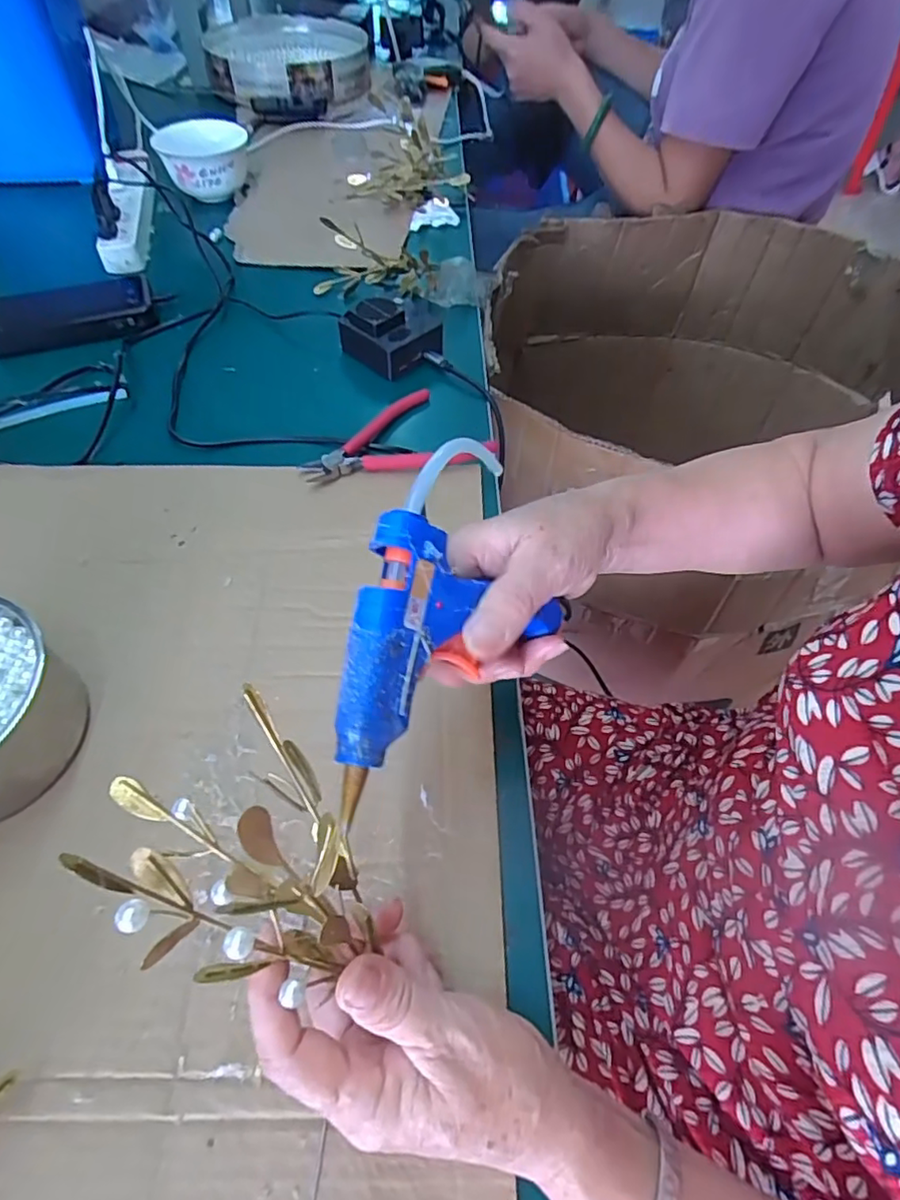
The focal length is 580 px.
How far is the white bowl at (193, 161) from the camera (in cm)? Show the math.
Edges: (150, 145), (248, 145)
Real span ~ 13.5 cm
Span in pixels = 248 - 150 = 98 px
Distance from the camera = focal length * real span / span in pixels = 580 * 13.5 / 98 = 79.9 cm
